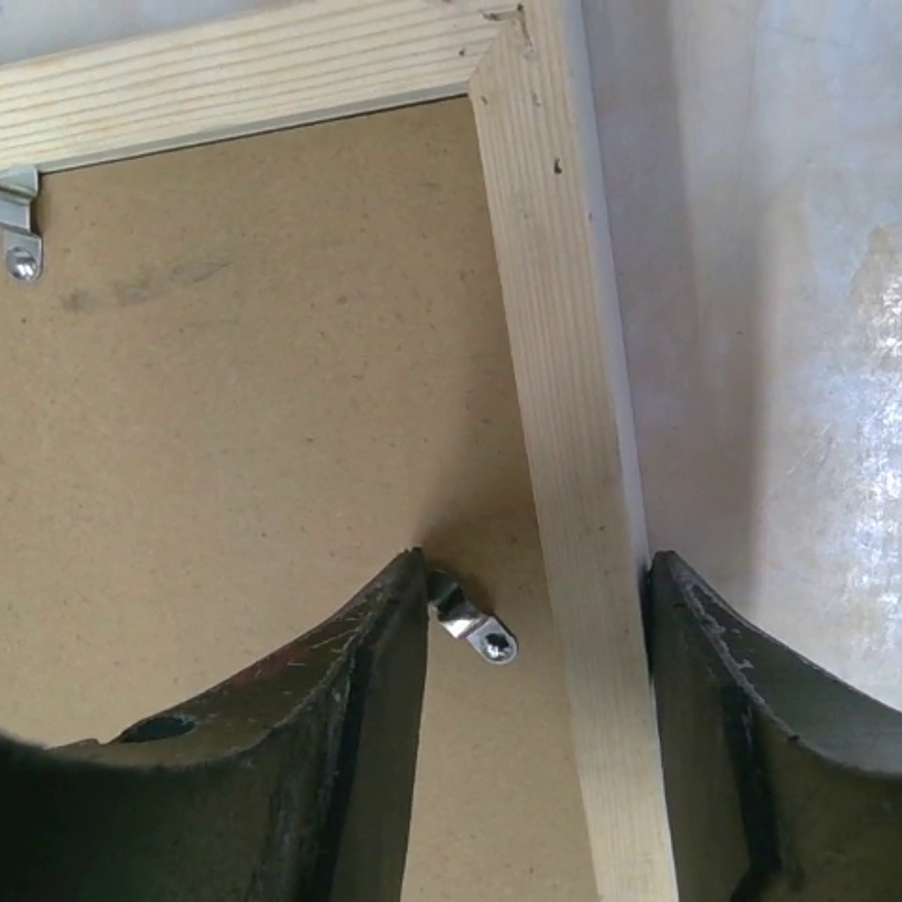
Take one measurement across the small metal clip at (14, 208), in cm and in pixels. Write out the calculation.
True span: about 2.0 cm
Endpoints: (12, 170), (18, 280)
Span in pixels = sqrt((18 - 12)^2 + (280 - 170)^2) = 110 px
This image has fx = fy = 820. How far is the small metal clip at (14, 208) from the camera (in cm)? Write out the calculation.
Depth = focal length * true span / span in pixels = 820 * 2.0 / 110 = 14.9 cm
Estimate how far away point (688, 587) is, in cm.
12.3
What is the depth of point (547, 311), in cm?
12.8
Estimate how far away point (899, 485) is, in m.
0.142
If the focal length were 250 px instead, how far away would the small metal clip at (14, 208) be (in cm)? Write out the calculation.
Depth = focal length * true span / span in pixels = 250 * 2.0 / 110 = 4.5 cm
